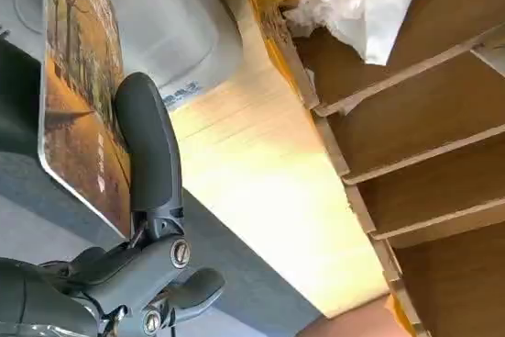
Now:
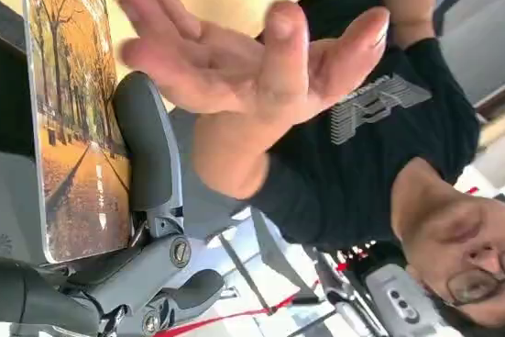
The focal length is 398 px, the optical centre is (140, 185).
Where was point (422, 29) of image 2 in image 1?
out of view
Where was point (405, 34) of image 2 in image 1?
out of view
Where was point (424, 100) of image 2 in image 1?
out of view
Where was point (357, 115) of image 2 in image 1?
out of view
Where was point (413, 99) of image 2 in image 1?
out of view
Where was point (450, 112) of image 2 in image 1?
out of view
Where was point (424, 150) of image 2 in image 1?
out of view
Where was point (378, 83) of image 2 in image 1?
out of view
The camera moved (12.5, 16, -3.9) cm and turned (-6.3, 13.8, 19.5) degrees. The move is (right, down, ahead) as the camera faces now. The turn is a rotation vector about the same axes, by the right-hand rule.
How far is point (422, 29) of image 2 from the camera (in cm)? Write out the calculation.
Same point in image 1: out of view, so can't triangulate
Estimated depth ≈ 83.8 cm
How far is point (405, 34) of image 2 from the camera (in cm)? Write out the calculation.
Same point in image 1: out of view, so can't triangulate
Estimated depth ≈ 84.0 cm
